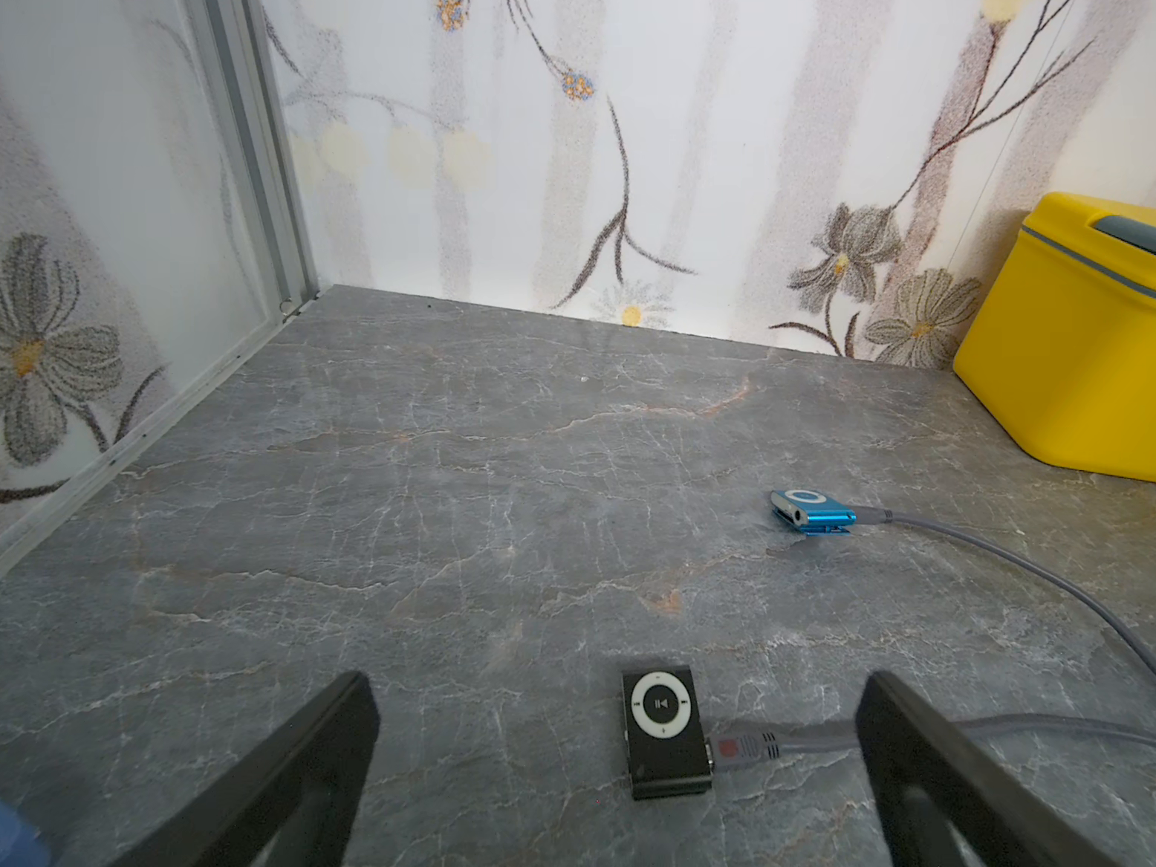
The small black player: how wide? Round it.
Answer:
0.03 metres.
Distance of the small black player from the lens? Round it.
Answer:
0.18 metres.
